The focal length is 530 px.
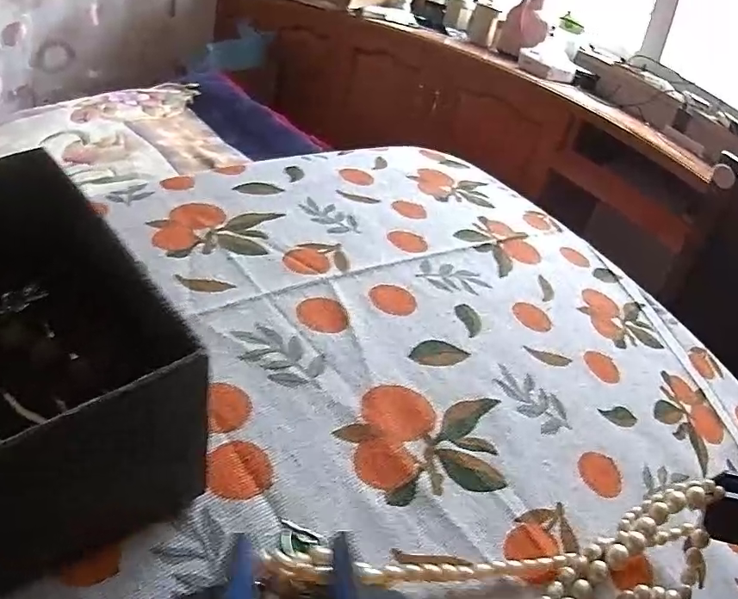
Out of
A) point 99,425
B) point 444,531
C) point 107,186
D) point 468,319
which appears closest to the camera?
point 99,425

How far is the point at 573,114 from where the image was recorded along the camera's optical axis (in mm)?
1127

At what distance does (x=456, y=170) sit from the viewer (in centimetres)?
37.3

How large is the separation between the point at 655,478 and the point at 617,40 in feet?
5.474

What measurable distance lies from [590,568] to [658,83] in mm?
1532

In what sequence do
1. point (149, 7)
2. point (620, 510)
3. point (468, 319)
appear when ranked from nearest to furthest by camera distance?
1. point (620, 510)
2. point (468, 319)
3. point (149, 7)

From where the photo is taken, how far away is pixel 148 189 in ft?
0.837

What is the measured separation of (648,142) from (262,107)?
86.0cm

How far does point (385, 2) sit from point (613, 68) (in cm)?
72.3

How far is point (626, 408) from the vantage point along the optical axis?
216 mm

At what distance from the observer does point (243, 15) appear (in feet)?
5.885

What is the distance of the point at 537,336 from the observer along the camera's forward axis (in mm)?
236

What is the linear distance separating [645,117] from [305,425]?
4.957ft

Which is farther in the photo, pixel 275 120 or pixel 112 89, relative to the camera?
pixel 112 89

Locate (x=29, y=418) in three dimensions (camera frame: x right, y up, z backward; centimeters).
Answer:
(-9.4, -3.0, -12.3)

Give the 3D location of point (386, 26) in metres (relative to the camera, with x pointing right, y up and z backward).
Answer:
(0.075, 0.805, -1.408)

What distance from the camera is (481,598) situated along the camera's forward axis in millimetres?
130

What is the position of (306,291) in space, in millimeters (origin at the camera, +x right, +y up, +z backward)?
(-25, 3, -217)

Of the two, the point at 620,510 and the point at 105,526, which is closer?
the point at 105,526

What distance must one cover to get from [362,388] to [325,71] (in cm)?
163.9

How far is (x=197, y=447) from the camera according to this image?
0.376 ft

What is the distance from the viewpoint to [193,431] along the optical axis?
0.359 ft

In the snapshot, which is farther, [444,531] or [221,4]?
[221,4]
